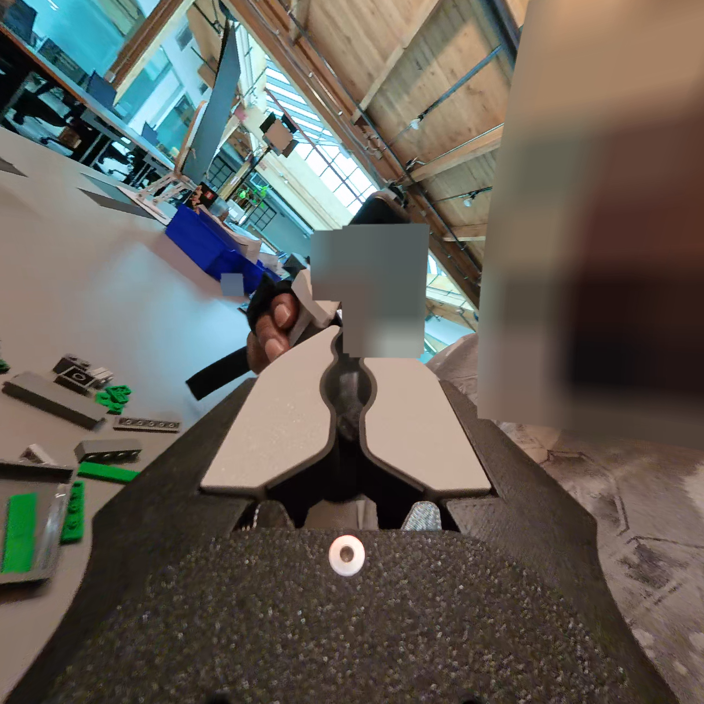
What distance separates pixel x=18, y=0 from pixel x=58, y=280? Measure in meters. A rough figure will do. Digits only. 3.9
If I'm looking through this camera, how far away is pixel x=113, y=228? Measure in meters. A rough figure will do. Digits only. 0.5
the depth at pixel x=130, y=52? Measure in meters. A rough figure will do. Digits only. 3.7
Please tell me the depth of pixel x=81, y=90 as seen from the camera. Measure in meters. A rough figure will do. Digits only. 2.4
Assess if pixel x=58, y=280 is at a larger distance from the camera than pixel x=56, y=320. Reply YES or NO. YES
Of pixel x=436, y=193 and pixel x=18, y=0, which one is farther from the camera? pixel x=436, y=193
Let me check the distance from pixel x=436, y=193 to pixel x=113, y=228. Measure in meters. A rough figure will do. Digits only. 5.2
